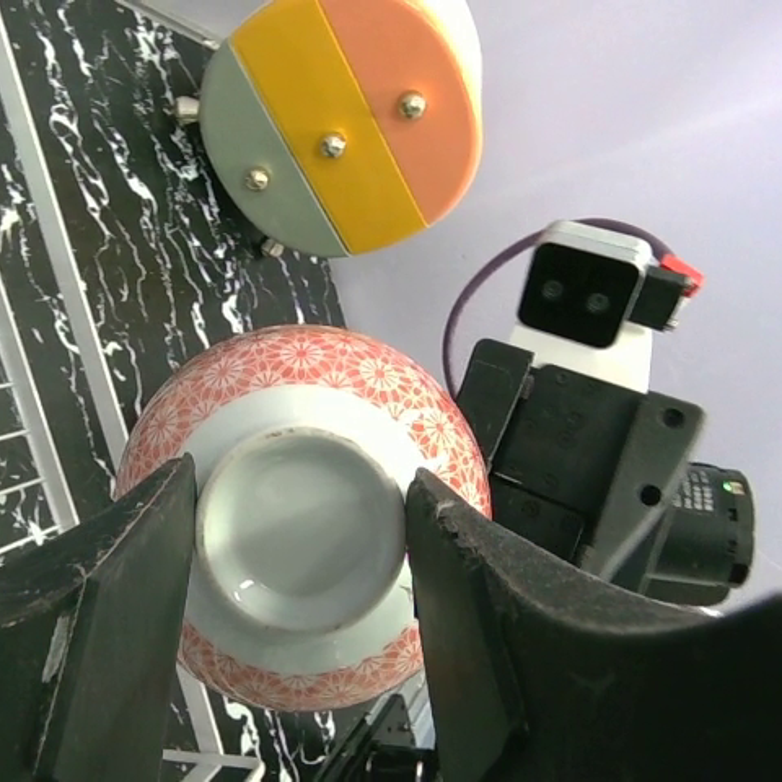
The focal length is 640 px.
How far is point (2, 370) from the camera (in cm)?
38.3
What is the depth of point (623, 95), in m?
0.67
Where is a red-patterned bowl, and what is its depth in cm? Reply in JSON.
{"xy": [310, 424], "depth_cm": 14.6}
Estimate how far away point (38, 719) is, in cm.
6.5
